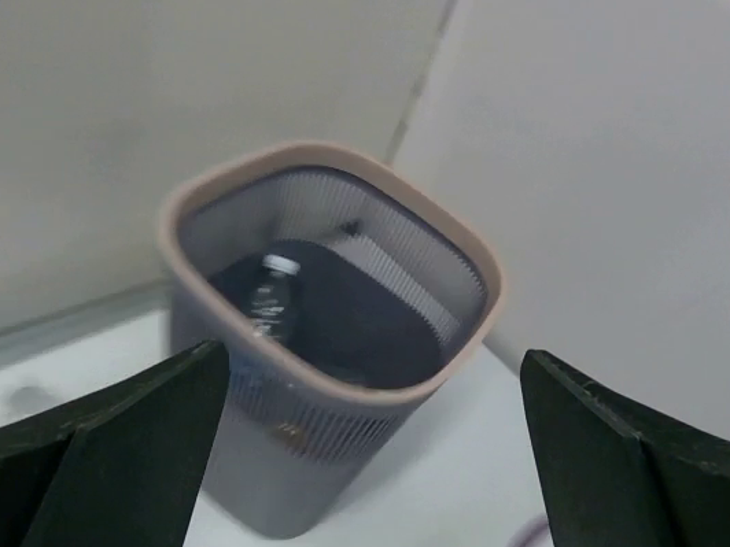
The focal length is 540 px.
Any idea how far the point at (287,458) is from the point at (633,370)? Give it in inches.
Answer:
approx. 20.4 inches
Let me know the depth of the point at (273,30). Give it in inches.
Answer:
approx. 23.6 inches
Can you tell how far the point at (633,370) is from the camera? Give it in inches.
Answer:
approx. 28.1 inches
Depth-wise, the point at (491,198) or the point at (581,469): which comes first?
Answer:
the point at (581,469)
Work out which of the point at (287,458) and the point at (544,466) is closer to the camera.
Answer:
the point at (544,466)
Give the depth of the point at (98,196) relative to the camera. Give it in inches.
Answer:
approx. 23.4 inches
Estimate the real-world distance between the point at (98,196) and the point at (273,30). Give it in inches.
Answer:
approx. 10.2 inches
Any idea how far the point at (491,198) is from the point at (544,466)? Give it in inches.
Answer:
approx. 28.2 inches
